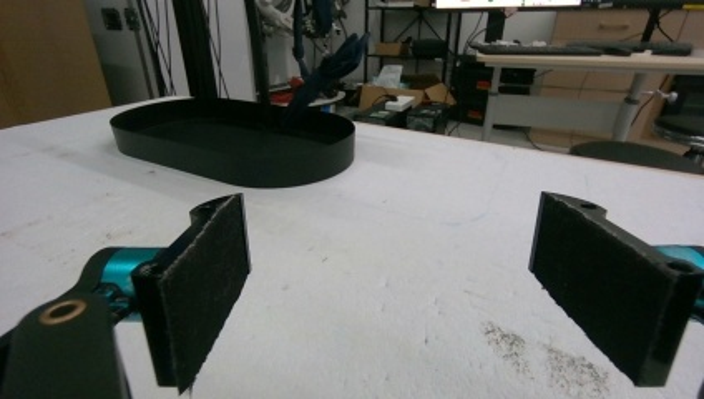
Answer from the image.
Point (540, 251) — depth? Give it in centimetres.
9.9 centimetres.

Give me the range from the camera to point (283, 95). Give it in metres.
2.931 metres.

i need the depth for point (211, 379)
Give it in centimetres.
14.9 centimetres.

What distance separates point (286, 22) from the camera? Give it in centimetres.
287.8 centimetres.

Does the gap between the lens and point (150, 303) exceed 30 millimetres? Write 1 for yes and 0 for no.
1

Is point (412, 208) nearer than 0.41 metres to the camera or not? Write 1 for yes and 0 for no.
1

